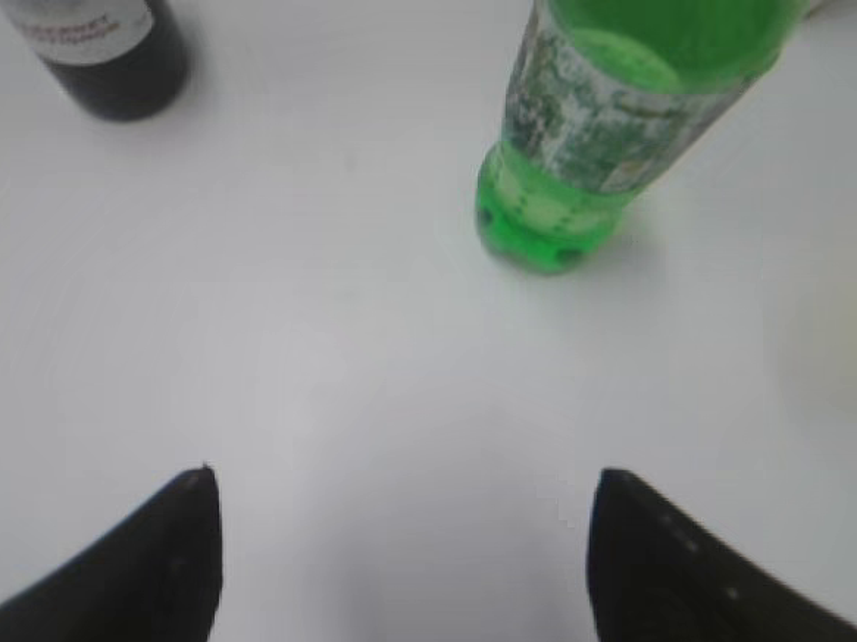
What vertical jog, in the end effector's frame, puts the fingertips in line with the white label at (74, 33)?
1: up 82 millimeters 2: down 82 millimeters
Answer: 1
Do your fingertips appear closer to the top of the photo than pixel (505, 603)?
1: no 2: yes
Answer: 2
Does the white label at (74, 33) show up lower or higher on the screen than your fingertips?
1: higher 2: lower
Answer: 1
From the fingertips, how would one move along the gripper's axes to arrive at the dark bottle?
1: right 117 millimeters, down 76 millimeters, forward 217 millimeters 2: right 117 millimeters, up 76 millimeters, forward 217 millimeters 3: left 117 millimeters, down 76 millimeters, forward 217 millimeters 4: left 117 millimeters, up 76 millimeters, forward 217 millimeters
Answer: 4
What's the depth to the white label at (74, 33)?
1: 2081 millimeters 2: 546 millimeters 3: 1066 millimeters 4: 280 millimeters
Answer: 4
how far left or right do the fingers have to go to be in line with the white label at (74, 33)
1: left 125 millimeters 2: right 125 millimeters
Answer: 1
